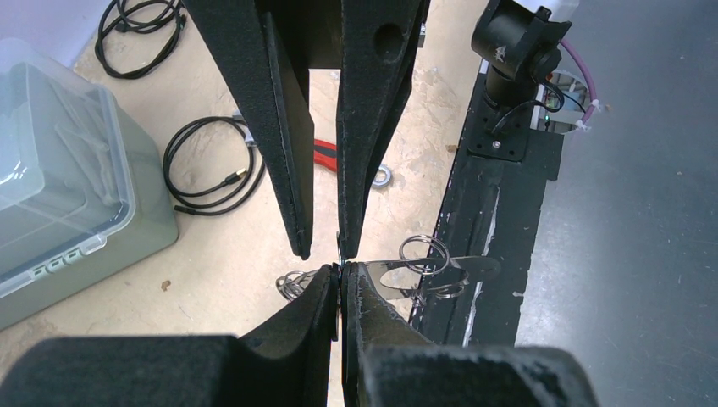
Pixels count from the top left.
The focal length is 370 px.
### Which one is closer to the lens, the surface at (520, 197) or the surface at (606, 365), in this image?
the surface at (606, 365)

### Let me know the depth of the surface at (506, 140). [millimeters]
461 mm

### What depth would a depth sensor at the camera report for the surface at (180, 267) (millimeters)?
485 mm

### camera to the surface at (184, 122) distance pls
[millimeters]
574 mm

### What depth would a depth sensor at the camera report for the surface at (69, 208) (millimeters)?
353 mm

